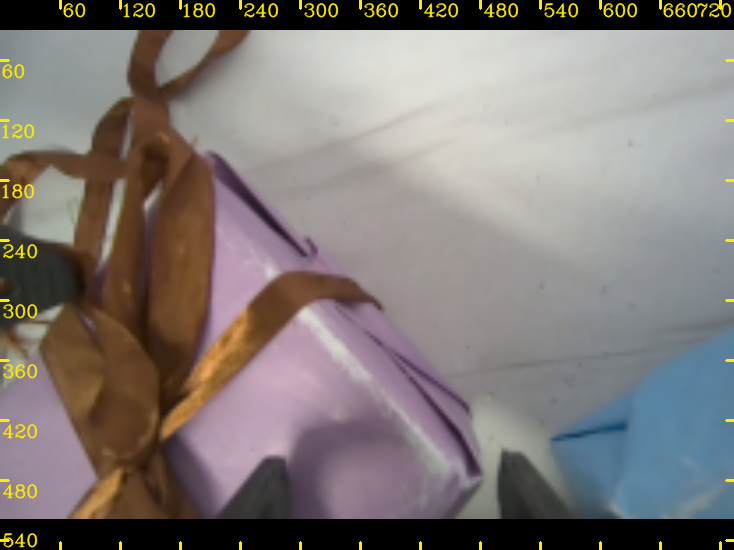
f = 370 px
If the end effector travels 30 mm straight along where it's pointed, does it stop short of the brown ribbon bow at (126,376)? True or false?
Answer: false
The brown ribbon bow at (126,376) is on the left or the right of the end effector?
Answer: left
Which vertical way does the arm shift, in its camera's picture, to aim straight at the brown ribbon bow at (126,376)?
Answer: up
